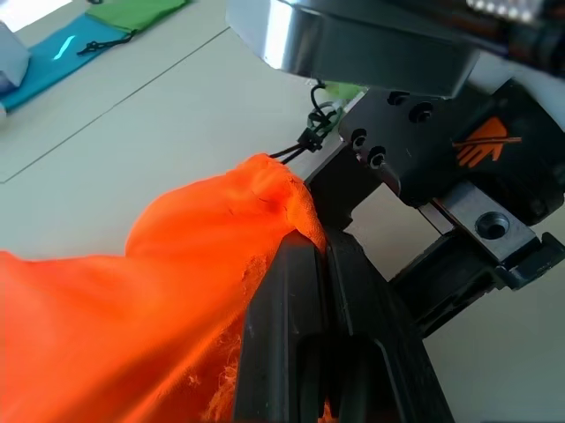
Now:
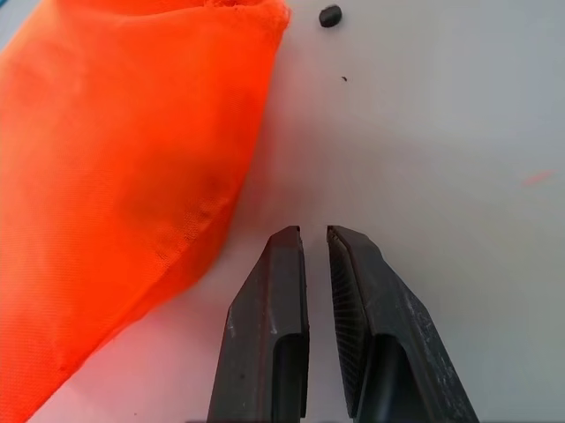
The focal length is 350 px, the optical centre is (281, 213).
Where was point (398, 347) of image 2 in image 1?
on the gripper
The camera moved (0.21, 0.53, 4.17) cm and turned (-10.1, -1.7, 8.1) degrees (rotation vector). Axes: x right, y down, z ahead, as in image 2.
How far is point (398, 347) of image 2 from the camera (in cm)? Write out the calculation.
Same point in image 1: it moves with the camera, so can't triangulate
Estimated depth ≈ 6.0 cm
